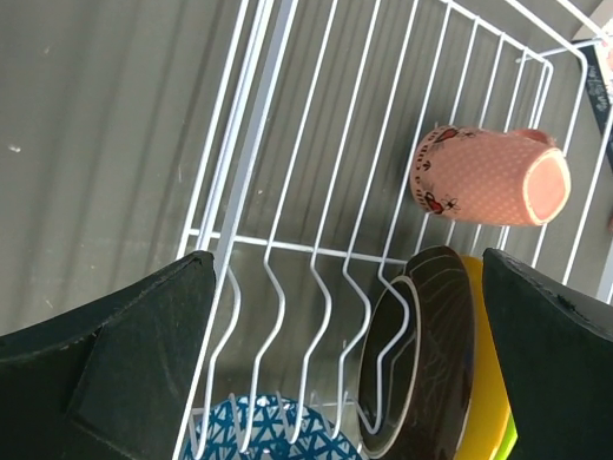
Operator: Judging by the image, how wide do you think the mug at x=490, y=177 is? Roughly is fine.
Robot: 2 inches, roughly.
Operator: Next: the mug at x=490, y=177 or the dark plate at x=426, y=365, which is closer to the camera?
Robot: The dark plate is closer to the camera.
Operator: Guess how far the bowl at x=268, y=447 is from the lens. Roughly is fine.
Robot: Around 12 inches.
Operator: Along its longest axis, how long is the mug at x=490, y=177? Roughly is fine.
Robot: It's about 4 inches long.
